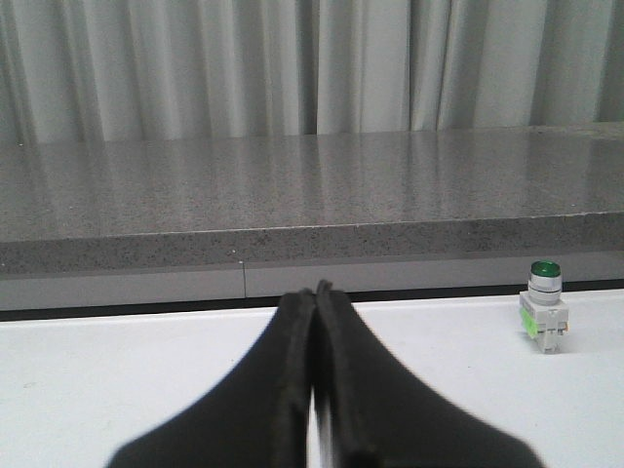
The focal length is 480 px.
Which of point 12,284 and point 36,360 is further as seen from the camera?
point 12,284

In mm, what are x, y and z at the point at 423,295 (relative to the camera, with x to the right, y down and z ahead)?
(127, 96, 548)

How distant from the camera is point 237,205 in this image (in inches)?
23.79

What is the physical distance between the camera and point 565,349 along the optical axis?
448mm

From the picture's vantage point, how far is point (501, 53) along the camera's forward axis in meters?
1.121

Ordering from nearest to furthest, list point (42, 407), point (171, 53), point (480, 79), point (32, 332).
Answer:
point (42, 407), point (32, 332), point (171, 53), point (480, 79)

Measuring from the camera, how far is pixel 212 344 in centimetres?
48.0

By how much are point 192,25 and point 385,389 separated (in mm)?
1132

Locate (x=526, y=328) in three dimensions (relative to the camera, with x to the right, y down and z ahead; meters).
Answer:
(0.201, 0.109, 0.453)

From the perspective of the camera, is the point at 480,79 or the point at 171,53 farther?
the point at 480,79

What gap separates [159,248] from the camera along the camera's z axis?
516 mm

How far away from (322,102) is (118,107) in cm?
47.1

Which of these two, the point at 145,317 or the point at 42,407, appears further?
the point at 145,317

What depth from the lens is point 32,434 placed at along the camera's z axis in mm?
373

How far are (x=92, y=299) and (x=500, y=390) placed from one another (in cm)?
43.2

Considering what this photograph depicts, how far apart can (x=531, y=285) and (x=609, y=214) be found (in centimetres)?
16.1

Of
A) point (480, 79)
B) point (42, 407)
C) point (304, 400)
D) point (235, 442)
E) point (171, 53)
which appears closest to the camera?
point (235, 442)

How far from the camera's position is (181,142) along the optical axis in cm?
108.1

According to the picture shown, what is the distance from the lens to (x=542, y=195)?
0.590 m

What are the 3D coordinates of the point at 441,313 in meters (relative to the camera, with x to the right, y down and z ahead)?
(0.139, 0.109, 0.518)

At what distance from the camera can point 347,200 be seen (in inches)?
23.76

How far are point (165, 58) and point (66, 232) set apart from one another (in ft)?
2.112

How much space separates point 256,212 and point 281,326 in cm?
47.7
